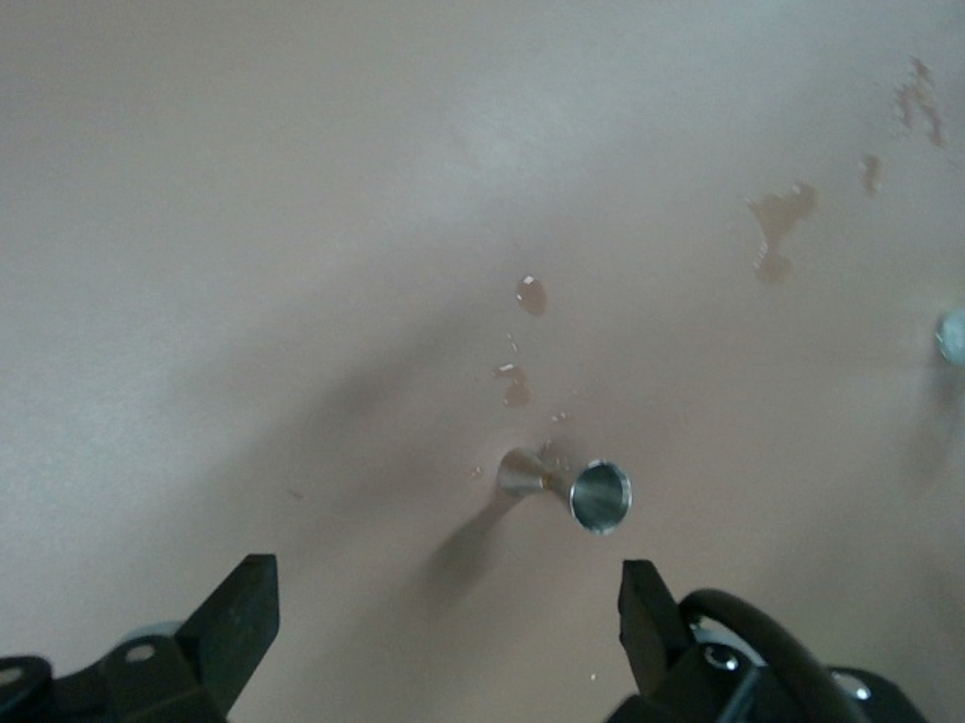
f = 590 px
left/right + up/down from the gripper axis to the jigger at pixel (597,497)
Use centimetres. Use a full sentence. The alignment correction needed for the jigger at pixel (597,497) in gripper coordinates is 8.5 centimetres right and 4.7 centimetres down.
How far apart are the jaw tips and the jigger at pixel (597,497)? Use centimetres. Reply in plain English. Straight-line range from the fingertips to the jigger at pixel (597,497): 25.0 centimetres.
